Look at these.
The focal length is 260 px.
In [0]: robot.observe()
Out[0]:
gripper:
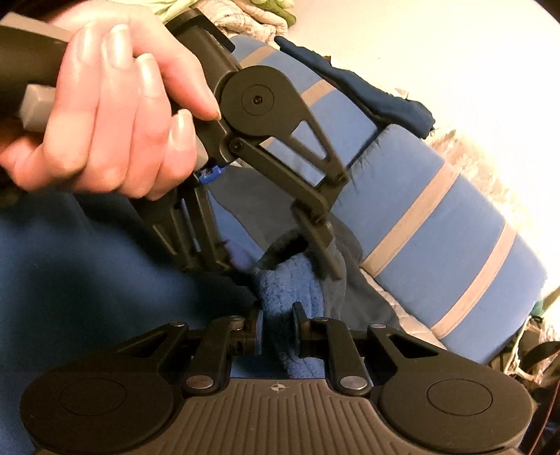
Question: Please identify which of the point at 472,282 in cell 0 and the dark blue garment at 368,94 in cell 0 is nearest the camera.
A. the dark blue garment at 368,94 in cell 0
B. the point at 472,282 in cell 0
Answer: B. the point at 472,282 in cell 0

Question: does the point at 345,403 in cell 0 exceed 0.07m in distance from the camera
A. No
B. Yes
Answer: A. No

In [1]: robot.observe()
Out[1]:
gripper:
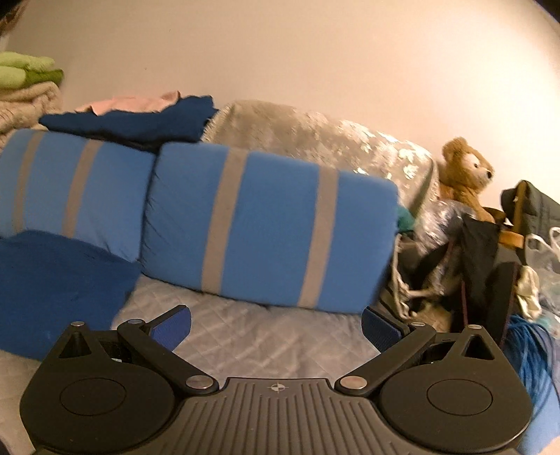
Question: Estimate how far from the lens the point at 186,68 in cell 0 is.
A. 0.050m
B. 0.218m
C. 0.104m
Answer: C. 0.104m

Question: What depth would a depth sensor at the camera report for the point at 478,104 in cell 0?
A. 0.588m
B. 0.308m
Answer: A. 0.588m

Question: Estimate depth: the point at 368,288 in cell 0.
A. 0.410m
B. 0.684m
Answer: A. 0.410m

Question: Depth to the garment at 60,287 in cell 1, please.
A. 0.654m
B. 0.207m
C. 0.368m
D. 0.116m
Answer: C. 0.368m

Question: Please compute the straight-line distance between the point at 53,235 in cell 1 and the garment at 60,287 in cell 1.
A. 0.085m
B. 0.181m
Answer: B. 0.181m

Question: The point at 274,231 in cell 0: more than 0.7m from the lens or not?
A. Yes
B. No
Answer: B. No

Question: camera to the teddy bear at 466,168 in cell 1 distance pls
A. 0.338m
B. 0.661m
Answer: B. 0.661m

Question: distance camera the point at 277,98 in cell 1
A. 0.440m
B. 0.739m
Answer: B. 0.739m

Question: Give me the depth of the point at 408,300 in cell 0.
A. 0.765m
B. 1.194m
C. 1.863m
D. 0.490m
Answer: D. 0.490m

